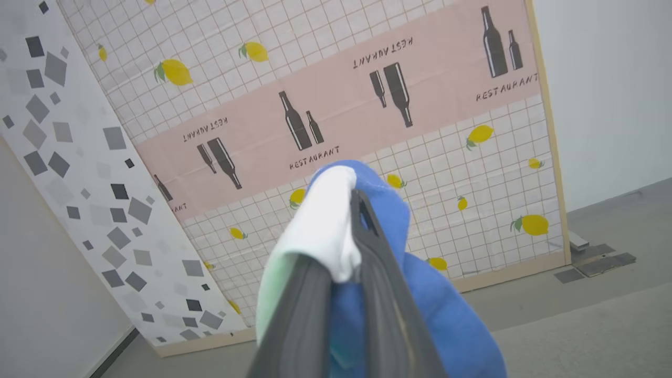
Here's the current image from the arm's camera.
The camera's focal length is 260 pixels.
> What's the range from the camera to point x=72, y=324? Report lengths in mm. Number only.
1156
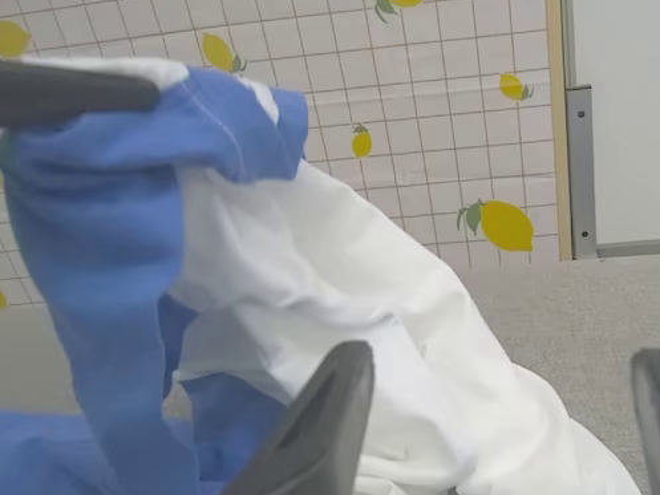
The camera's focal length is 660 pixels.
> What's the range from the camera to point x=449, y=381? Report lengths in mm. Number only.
299
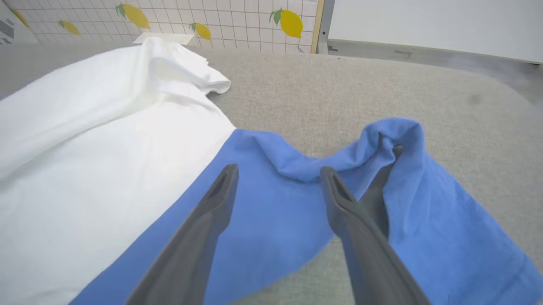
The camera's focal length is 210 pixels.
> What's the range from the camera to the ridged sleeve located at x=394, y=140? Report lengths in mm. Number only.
167
